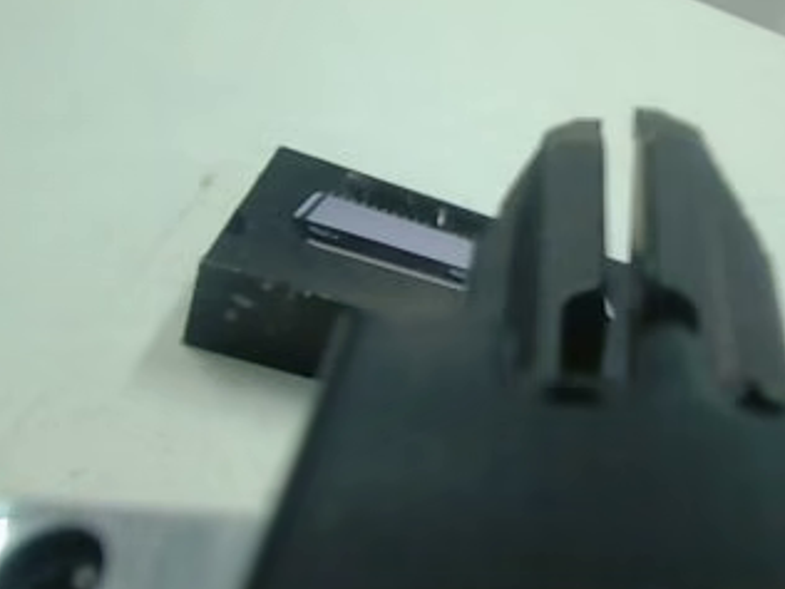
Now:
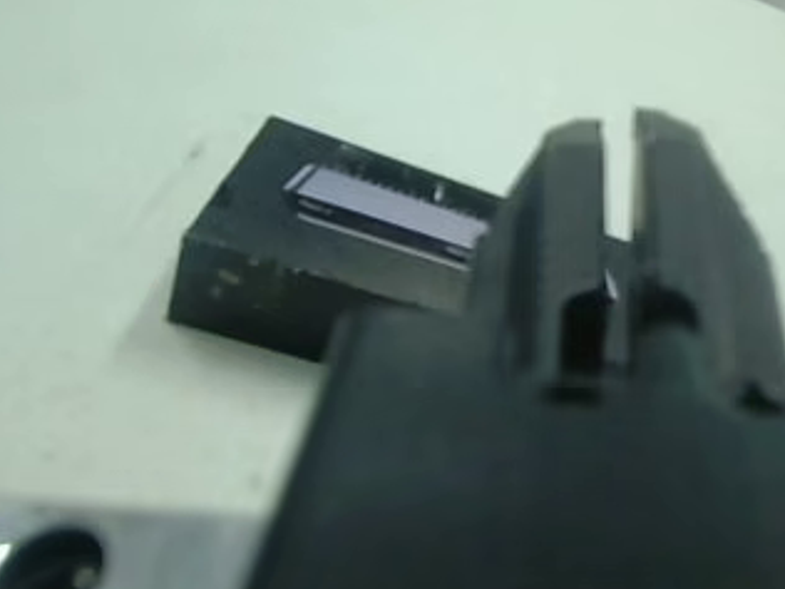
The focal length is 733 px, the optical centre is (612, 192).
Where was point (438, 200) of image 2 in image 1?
[441, 224]
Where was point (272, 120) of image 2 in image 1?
[281, 150]
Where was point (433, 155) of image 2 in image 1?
[435, 181]
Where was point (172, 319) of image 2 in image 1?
[189, 342]
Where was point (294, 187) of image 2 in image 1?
[303, 214]
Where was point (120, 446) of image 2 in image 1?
[140, 464]
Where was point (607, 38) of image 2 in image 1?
[603, 63]
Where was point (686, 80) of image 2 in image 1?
[681, 103]
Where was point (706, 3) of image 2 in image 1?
[700, 27]
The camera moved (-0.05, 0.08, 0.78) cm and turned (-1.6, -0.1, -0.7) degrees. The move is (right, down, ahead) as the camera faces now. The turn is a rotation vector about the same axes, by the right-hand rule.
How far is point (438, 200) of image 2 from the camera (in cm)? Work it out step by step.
In image 1: (441, 224)
Lens distortion: small
Without the rotation = (441, 224) rotated by (1.6, 0.1, 0.7) degrees = (442, 201)
Shift in x = 442 − 438 = 4 px, too small to triangulate
Depth by eye ≈ 19.0 cm
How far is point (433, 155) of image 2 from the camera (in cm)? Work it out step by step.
In image 1: (435, 181)
Lens distortion: small
Without the rotation = (435, 181) rotated by (1.6, 0.1, 0.7) degrees = (436, 158)
Shift in x = 436 − 433 = 3 px, too small to triangulate
Depth by eye ≈ 25.5 cm
